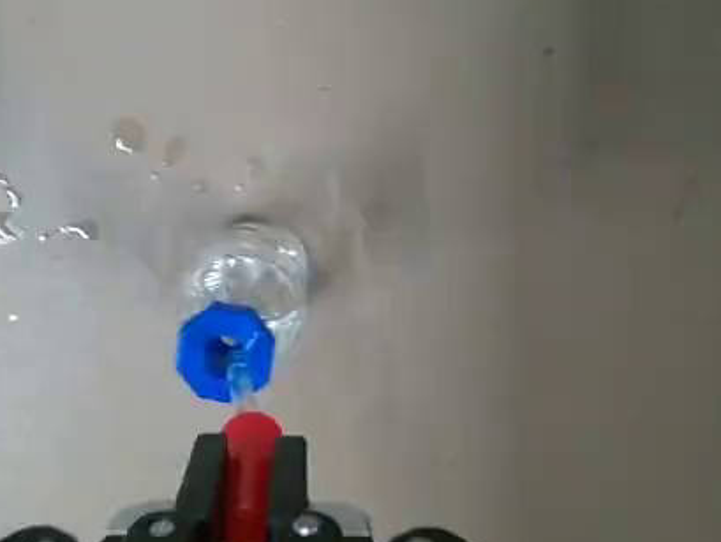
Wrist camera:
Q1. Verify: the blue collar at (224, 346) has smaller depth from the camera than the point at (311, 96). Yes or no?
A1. Yes

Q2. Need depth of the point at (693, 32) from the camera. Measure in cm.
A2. It's about 31.7 centimetres away.

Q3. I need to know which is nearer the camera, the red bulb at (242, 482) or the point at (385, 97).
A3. the red bulb at (242, 482)

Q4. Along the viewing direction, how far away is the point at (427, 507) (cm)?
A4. 37.9 centimetres.

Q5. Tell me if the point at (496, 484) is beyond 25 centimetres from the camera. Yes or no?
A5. Yes

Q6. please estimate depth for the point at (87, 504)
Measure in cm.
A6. It's 37.1 centimetres away.

